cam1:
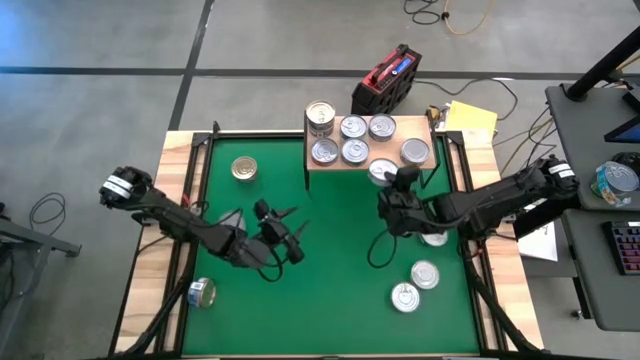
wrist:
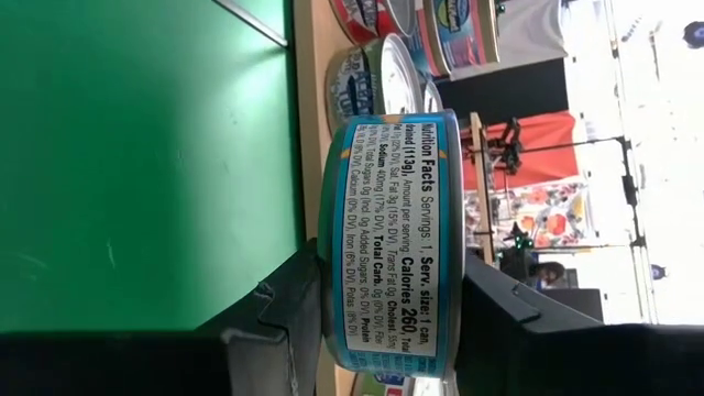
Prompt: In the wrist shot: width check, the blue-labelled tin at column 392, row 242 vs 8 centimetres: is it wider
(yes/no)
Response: No

